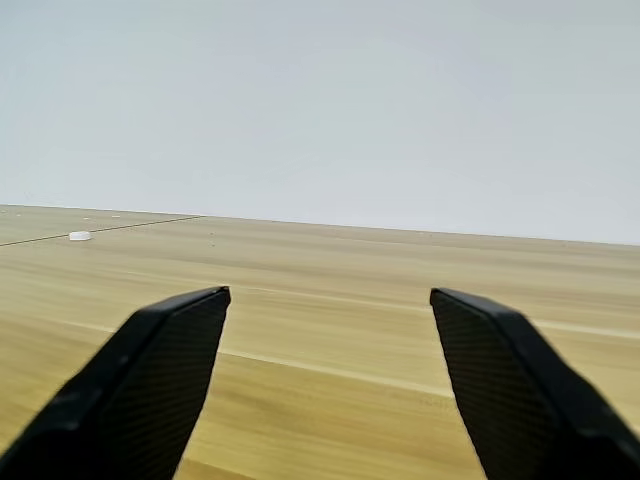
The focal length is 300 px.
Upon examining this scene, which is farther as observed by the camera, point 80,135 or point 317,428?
point 80,135

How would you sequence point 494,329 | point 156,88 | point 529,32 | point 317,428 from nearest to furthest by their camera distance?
point 494,329
point 317,428
point 529,32
point 156,88

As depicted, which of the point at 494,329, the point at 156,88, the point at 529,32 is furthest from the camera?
the point at 156,88

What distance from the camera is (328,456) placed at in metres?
0.132

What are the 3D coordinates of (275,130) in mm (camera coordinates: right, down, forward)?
(-88, -234, 549)

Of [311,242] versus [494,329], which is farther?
[311,242]

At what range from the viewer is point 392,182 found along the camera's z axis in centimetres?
53.4

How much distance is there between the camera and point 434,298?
9.5 centimetres

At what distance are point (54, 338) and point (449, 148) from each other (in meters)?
0.544

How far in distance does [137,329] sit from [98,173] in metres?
0.764

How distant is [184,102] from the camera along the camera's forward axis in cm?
56.8

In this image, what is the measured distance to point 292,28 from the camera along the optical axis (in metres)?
0.494

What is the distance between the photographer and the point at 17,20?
1.916 feet

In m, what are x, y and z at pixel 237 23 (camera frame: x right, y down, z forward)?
(-0.145, -0.397, 0.510)

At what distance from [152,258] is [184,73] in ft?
1.232

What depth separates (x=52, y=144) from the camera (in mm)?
649

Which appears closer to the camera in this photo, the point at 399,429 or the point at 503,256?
the point at 399,429

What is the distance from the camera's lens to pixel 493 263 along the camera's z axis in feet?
1.349

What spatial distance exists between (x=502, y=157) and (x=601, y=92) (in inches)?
5.96

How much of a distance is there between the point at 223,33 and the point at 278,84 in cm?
12.6

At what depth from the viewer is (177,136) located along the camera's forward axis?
23.29 inches

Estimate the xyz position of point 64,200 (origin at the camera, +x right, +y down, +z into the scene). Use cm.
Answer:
(-58.8, -13.4, 68.5)

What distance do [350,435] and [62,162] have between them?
0.832 m
